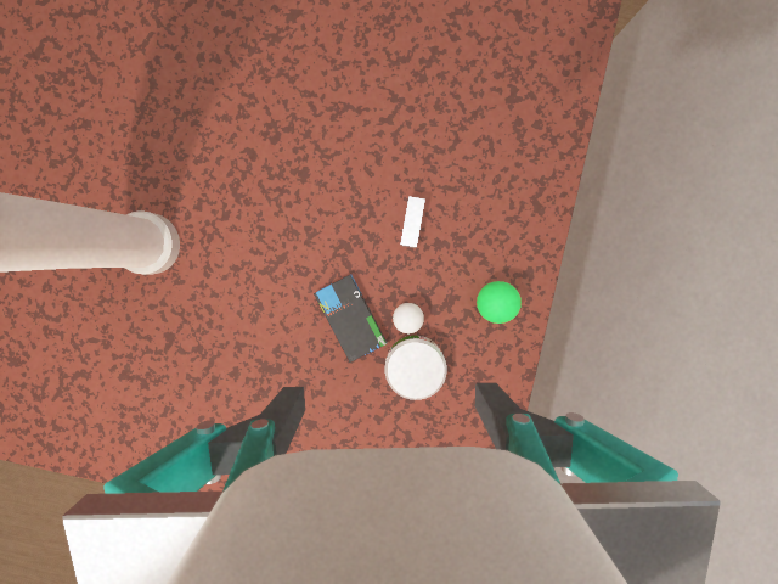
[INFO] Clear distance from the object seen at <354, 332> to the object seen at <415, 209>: 8.2 cm
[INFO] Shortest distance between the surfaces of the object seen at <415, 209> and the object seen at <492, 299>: 10.5 cm
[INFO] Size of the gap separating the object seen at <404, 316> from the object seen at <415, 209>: 7.7 cm
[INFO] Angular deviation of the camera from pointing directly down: 4°
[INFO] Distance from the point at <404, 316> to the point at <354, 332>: 8.0 cm
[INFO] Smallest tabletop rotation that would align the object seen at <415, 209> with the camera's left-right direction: 80°
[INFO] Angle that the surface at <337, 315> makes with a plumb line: 90°
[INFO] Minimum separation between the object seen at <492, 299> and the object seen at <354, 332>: 13.6 cm
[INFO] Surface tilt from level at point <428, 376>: 0°
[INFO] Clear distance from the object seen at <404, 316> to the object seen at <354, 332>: 2.4 cm
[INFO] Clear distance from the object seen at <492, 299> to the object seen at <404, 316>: 7.4 cm
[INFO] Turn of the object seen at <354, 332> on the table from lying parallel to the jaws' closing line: 64°
